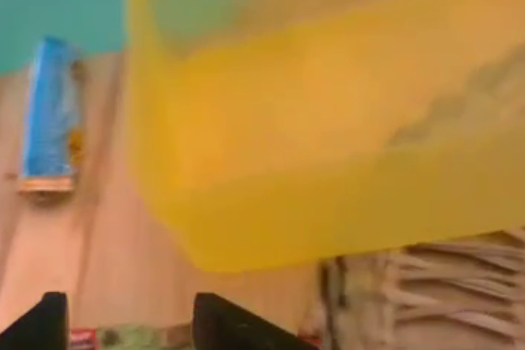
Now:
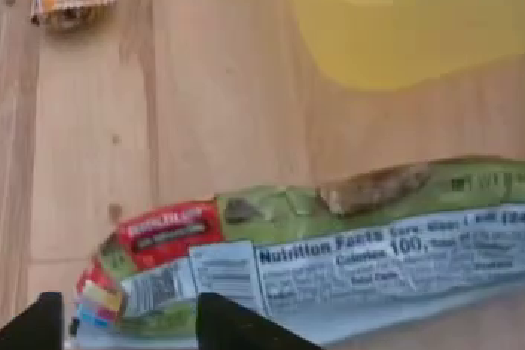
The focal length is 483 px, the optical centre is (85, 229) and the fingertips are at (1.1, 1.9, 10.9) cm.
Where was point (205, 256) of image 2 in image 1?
out of view
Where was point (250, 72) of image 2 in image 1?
[148, 248]
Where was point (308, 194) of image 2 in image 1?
[152, 332]
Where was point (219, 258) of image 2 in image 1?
out of view
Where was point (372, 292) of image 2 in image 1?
out of view
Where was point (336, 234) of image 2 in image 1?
out of view
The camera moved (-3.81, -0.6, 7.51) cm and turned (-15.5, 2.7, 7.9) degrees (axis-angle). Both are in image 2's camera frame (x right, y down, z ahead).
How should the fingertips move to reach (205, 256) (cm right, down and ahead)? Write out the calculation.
Same point in image 1: out of view, so can't triangulate
Depth by eye: about 13.3 cm
Right of the camera = (x - centre x) * depth / focal length = (205 - 85) * 13.3 / 483 = 3.3 cm
Down from the camera = (y - centre y) * depth / focal length = (256 - 229) * 13.3 / 483 = 0.7 cm
From the fingertips = (right, down, depth) - fingertips = (3.3, 0.7, 13.3) - (1.1, 1.9, 10.9) = (2.2, -1.2, 2.4) cm
Between the fingers? no
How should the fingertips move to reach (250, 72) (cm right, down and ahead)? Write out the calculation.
Same point in image 1: (148, 248)
Lens distortion: small
Corrected for the turn = (148, 248) rotated by (15.5, -2.7, -7.9) degrees = (119, 108)
Parallax in x = 119 - 250 = -131 px
Pixels from centre = 119 - 85 = 34 px
Depth = (focal length * move right - pixels from centre * move ahead) / parallax = (483 * (-3.81) - 34 * 7.51) / (-131) = (-1840.23 - 255.34) / (-131) = -2095.57 / (-131) = 16.0 cm
Right of the camera = (x - centre x) * depth / focal length = (250 - 85) * 16.0 / 483 = 5.5 cm
Down from the camera = (y - centre y) * depth / focal length = (72 - 229) * 16.0 / 483 = -5.2 cm
From the fingertips = (right, down, depth) - fingertips = (5.5, -5.2, 16.0) - (1.1, 1.9, 10.9) = (4.4, -7.1, 5.1) cm
Between the fingers? no
